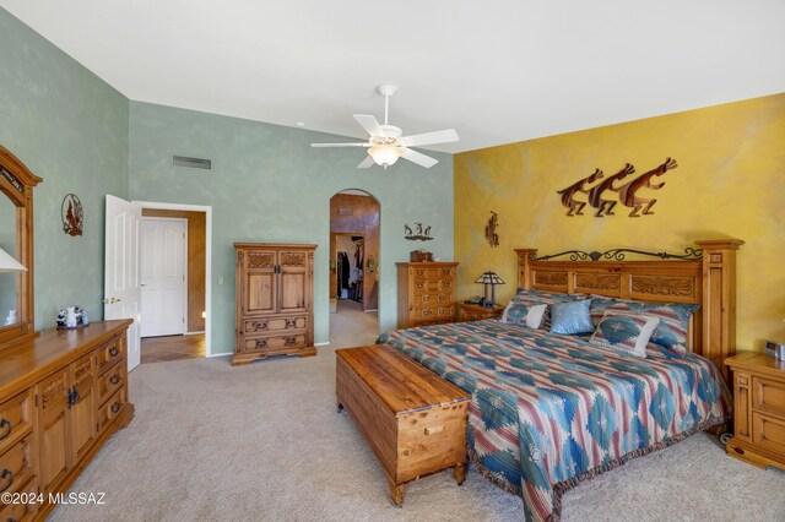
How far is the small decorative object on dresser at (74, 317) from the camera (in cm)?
290.0
